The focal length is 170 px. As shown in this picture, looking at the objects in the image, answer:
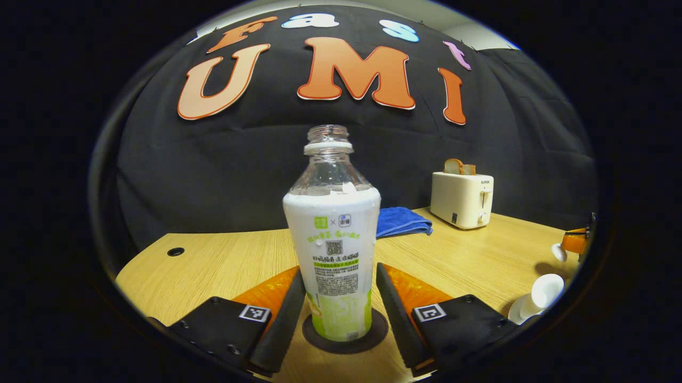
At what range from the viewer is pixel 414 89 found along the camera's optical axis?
464 mm

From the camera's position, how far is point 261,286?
95 mm

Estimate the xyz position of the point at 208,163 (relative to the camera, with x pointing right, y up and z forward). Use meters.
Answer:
(-0.389, 0.106, 0.379)

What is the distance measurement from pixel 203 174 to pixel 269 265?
0.363 meters

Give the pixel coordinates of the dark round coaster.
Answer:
(373, 335)

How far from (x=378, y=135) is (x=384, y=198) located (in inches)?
9.60

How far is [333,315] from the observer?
102mm

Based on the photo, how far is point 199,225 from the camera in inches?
16.11

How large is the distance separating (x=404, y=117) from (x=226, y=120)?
564mm

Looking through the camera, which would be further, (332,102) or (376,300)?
(332,102)

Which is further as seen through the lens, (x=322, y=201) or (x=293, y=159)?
(x=293, y=159)

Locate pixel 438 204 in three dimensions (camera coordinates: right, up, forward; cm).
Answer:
(33.2, -3.6, 51.1)

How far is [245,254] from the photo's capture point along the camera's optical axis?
319mm

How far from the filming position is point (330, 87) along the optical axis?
1.325ft

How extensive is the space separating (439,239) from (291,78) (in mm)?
648

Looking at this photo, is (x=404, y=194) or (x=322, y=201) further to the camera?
(x=404, y=194)

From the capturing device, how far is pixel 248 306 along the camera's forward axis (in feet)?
0.207

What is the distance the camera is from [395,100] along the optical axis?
1.519ft
